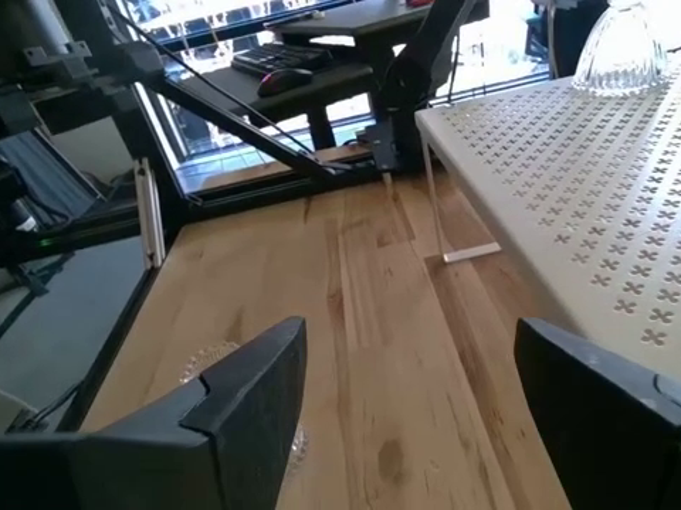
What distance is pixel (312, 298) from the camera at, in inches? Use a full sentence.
The distance from the camera to pixel (312, 298) is 18.4 inches.
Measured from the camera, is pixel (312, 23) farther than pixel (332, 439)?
yes
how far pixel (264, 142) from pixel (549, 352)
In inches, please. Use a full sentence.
Measured point to point, pixel (264, 142) and pixel (549, 352) are 23.8 inches apart.
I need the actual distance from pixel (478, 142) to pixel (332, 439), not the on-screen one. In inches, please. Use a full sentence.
Between pixel (478, 142) and pixel (332, 439), the distance is 9.0 inches.
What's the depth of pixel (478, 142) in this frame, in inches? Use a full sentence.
In this image, the depth of pixel (478, 142) is roughly 12.1 inches.
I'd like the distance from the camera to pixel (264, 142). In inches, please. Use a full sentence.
The camera sees pixel (264, 142) at a depth of 25.4 inches.
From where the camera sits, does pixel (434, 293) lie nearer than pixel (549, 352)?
no
